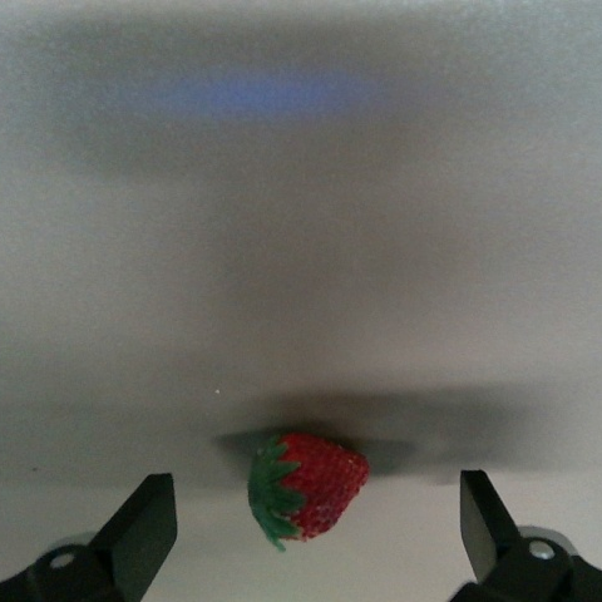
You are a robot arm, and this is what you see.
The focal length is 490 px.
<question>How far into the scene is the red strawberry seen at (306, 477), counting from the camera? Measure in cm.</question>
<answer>I'd say 14.0 cm.</answer>
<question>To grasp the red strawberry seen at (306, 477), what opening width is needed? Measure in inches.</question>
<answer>roughly 1.2 in</answer>
